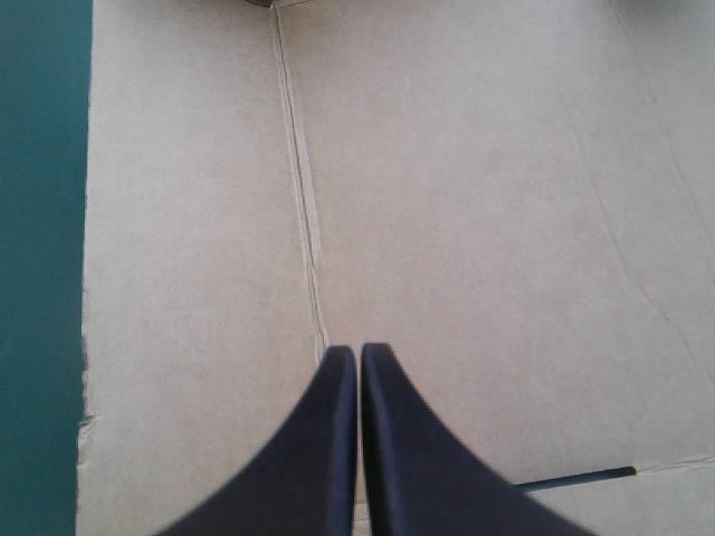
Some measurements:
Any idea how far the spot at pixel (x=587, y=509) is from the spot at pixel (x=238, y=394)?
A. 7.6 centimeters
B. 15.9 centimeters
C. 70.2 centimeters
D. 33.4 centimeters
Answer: B
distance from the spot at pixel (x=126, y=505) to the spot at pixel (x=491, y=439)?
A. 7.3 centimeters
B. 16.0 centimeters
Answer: B
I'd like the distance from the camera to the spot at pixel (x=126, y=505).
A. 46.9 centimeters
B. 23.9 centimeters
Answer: B
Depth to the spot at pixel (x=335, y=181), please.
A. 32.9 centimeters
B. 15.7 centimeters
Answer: A
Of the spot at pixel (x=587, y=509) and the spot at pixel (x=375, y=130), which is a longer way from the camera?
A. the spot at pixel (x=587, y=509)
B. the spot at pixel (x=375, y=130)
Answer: B
